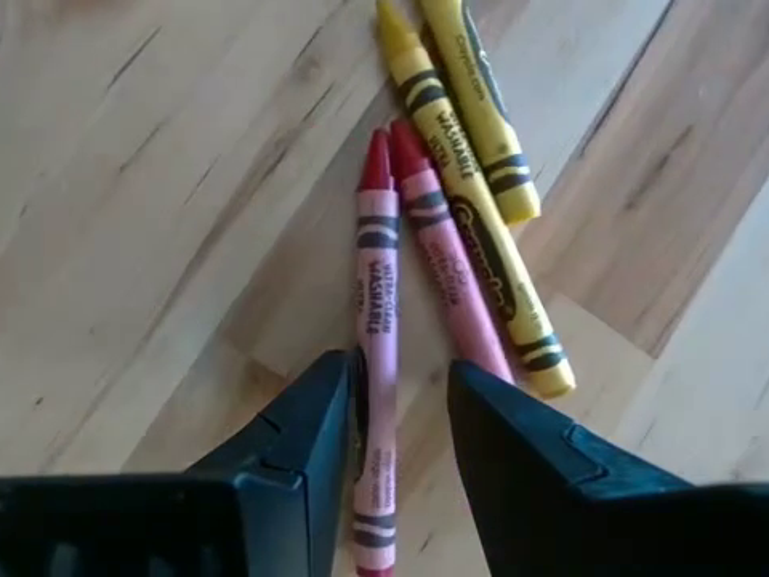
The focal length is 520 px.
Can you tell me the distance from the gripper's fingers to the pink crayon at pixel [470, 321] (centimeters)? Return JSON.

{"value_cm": 1.7}

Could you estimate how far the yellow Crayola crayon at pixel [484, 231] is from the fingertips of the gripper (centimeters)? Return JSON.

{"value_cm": 3.4}

